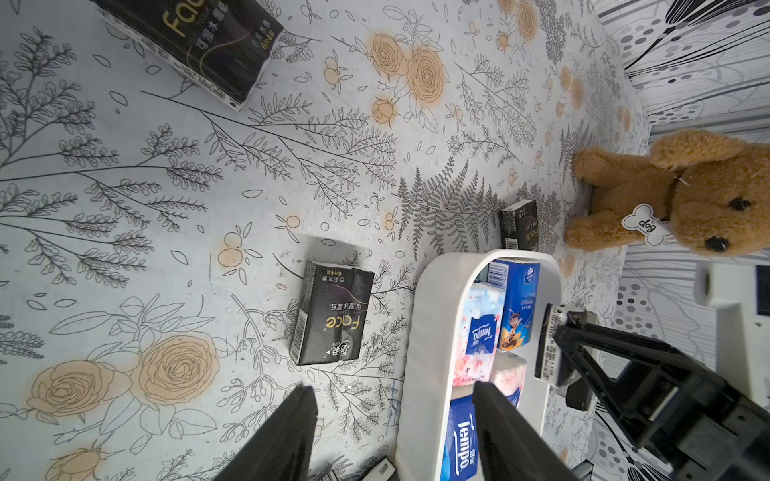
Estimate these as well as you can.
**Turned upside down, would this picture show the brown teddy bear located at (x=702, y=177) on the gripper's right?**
no

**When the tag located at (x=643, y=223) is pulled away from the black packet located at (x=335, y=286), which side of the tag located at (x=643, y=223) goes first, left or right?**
right

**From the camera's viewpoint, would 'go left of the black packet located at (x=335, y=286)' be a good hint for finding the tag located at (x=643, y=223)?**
no

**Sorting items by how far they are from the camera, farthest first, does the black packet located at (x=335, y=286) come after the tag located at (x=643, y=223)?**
yes

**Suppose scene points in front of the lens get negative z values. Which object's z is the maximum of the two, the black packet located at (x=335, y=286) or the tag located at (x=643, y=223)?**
the black packet

